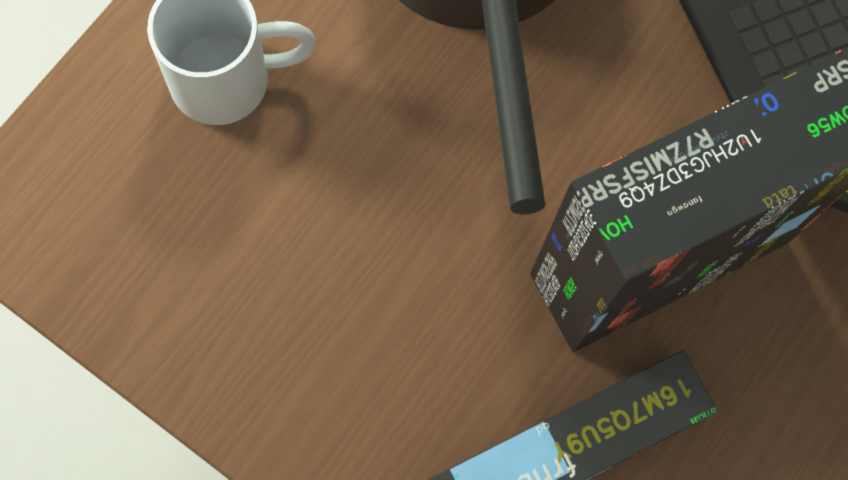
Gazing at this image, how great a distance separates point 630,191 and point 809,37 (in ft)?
1.047

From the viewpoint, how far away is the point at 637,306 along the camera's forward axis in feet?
2.850

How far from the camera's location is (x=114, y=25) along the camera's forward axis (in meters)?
0.990

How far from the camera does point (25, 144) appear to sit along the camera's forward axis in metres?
0.965

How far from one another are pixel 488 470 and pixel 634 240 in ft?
0.713

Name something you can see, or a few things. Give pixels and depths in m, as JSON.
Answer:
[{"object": "box", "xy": [696, 203], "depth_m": 0.744}]

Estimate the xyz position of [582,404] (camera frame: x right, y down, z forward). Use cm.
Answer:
(10.3, 10.7, 89.4)

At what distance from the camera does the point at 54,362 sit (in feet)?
5.424

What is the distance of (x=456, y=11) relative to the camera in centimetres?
97.0

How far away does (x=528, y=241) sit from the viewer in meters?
0.958

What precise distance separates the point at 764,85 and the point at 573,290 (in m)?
0.241

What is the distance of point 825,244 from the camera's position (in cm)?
96.4

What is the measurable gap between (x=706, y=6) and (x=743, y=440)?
31.1 cm

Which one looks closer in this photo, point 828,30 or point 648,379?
point 648,379

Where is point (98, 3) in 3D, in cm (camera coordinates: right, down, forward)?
(-41.8, -30.4, 177.4)

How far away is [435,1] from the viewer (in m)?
0.963

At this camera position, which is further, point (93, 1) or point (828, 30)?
point (93, 1)

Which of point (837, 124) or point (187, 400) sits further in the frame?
point (187, 400)
